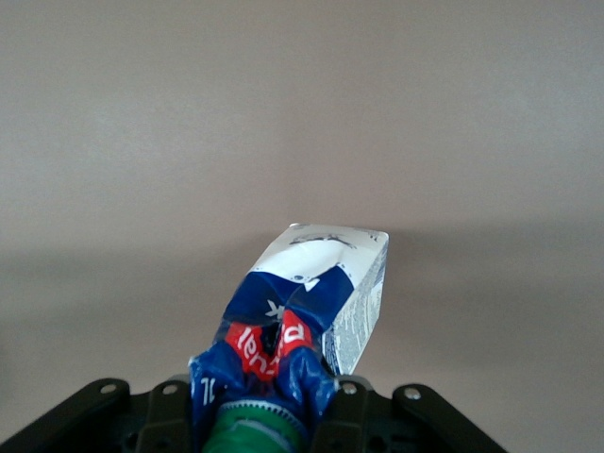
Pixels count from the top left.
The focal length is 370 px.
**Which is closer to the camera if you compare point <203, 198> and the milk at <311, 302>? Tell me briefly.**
The milk at <311, 302>, by the look of it.

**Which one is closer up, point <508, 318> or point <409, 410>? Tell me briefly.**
Closer: point <409, 410>

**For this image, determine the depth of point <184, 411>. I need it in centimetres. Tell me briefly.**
Close to 9.8 centimeters.

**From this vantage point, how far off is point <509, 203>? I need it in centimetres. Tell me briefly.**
About 32.5 centimeters.

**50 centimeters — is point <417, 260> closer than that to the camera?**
Yes.

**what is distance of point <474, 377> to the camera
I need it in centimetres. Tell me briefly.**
The depth is 35.0 centimeters.

